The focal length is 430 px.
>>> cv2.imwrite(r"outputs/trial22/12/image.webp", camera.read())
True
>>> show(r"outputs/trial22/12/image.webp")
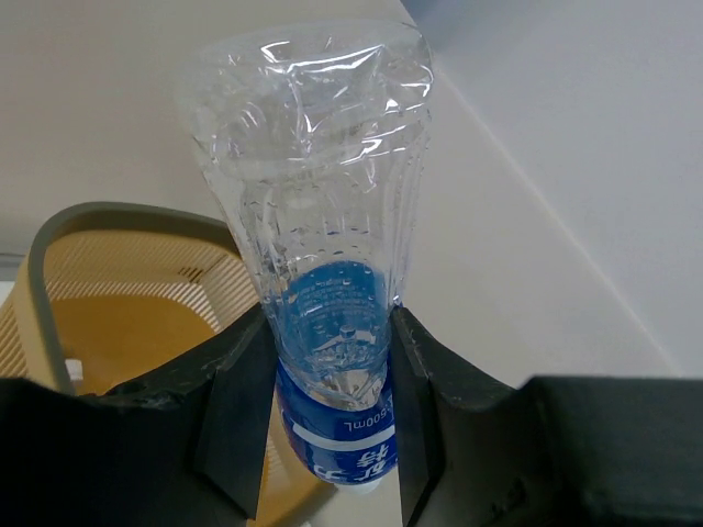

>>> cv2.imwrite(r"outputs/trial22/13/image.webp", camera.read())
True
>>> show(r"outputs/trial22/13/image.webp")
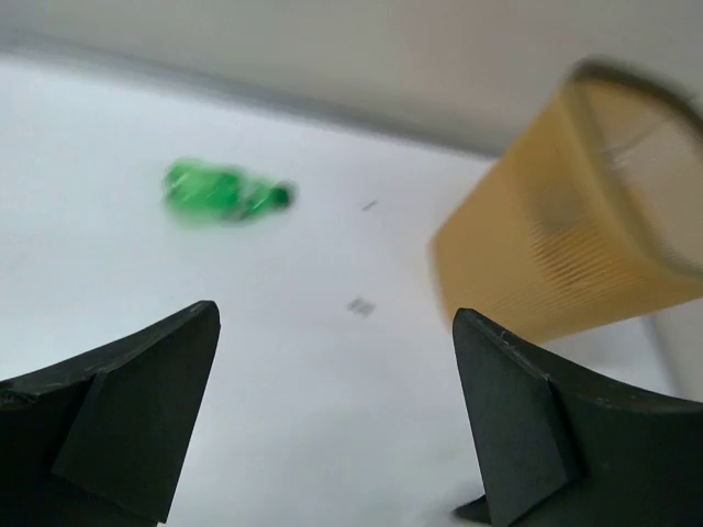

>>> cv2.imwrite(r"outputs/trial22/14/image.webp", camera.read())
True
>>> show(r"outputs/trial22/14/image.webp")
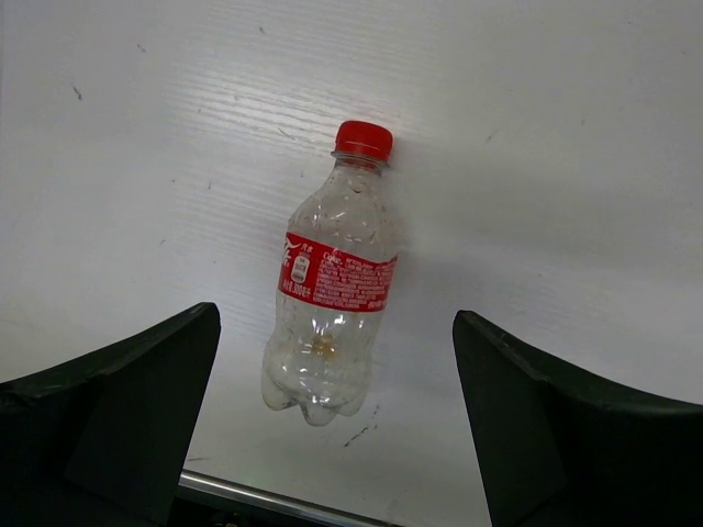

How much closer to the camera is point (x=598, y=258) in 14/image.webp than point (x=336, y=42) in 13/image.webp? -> 14.3 in.
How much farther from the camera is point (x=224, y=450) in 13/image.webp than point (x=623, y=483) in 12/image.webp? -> 16.2 in.
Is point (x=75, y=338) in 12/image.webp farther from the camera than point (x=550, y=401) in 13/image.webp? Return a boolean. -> True
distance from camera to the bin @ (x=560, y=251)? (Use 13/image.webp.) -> 16.2 in.
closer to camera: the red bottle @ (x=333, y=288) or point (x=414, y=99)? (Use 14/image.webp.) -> The red bottle @ (x=333, y=288).
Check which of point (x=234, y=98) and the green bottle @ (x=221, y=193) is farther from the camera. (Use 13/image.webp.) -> Point (x=234, y=98).
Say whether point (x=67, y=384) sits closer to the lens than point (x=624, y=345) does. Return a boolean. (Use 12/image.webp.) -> True
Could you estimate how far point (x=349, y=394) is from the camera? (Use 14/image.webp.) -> 9.1 in.
